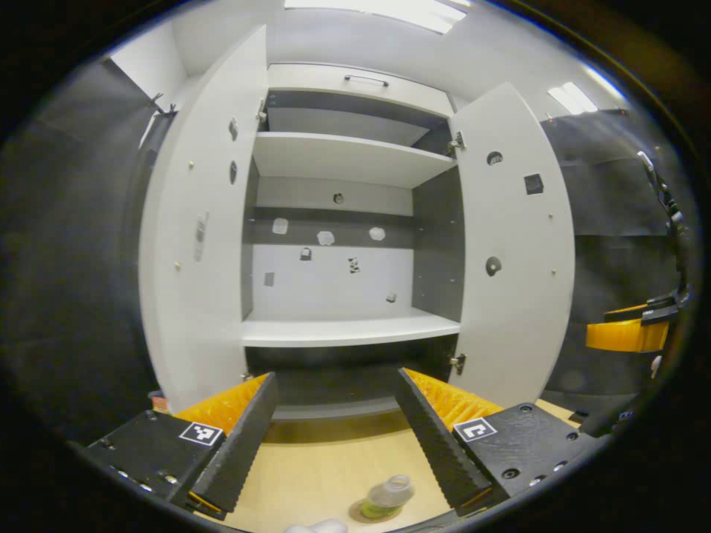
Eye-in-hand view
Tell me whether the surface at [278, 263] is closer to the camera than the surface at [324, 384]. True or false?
false

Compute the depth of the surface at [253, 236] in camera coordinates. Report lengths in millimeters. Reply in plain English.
Seen from the camera, the surface at [253, 236] lies at a depth of 582 millimeters.

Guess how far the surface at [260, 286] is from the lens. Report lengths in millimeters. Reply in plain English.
The camera sees the surface at [260, 286] at a depth of 608 millimeters.

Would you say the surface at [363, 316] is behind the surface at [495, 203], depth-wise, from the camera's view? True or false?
true

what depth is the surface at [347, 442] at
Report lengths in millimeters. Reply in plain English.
Seen from the camera, the surface at [347, 442] lies at a depth of 408 millimeters.

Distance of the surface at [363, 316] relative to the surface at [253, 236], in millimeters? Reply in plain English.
The segment joining the surface at [253, 236] and the surface at [363, 316] has a length of 376 millimeters.

